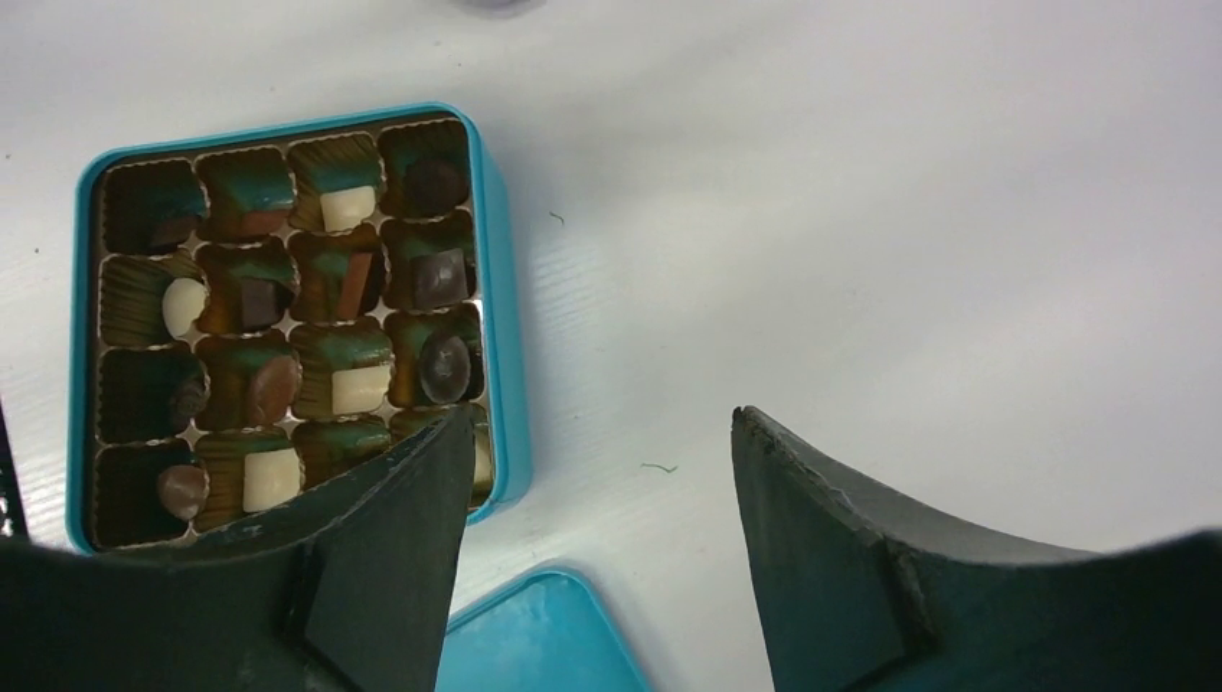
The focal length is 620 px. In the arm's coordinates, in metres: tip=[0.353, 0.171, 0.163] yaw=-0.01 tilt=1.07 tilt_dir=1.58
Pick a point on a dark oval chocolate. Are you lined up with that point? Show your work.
Dark oval chocolate: pixel (443, 364)
Spot straight below the gripper: (615, 441)
Offset right in the image ≈ -0.075 m
Offset up in the image ≈ 0.032 m
Image right, in the arm's axes = (cos(yaw), sin(yaw)) = (cos(-0.01), sin(-0.01)) = (1.000, -0.010)
Image up, in the arm's axes = (-sin(yaw), cos(yaw)) = (0.010, 1.000)
Move = offset right * image right + offset up * image up = -0.075 * (1.000, -0.010) + 0.032 * (0.010, 1.000) = (-0.075, 0.033) m
Target = tip + move = (0.353, 0.171) + (-0.075, 0.033) = (0.278, 0.204) m
Length of the move = sqrt((-0.075)^2 + 0.033^2) = 0.082 m
Lined up (within 0.02 m)? 0.082 >= 0.02, so no
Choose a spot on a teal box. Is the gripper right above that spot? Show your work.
Teal box: pixel (201, 212)
Spot straight below the gripper: (615, 441)
Offset right in the image ≈ -0.202 m
Offset up in the image ≈ 0.110 m
Image right, in the arm's axes = (cos(yaw), sin(yaw)) = (cos(-0.01), sin(-0.01)) = (1.000, -0.010)
Image up, in the arm's axes = (-sin(yaw), cos(yaw)) = (0.010, 1.000)
Move = offset right * image right + offset up * image up = -0.202 * (1.000, -0.010) + 0.110 * (0.010, 1.000) = (-0.201, 0.112) m
Target = tip + move = (0.353, 0.171) + (-0.201, 0.112) = (0.152, 0.283) m
Length of the move = sqrt((-0.201)^2 + 0.112^2) = 0.230 m
Lined up (within 0.02 m)? 0.230 >= 0.02, so no
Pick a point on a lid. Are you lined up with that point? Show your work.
Lid: pixel (532, 640)
Spot straight below the gripper: (615, 441)
Offset right in the image ≈ -0.038 m
Offset up in the image ≈ -0.091 m
Image right, in the arm's axes = (cos(yaw), sin(yaw)) = (cos(-0.01), sin(-0.01)) = (1.000, -0.010)
Image up, in the arm's axes = (-sin(yaw), cos(yaw)) = (0.010, 1.000)
Move = offset right * image right + offset up * image up = -0.038 * (1.000, -0.010) + (-0.091) * (0.010, 1.000) = (-0.039, -0.091) m
Target = tip + move = (0.353, 0.171) + (-0.039, -0.091) = (0.314, 0.080) m
Length of the move = sqrt((-0.039)^2 + (-0.091)^2) = 0.099 m
Lined up (within 0.02 m)? 0.099 >= 0.02, so no
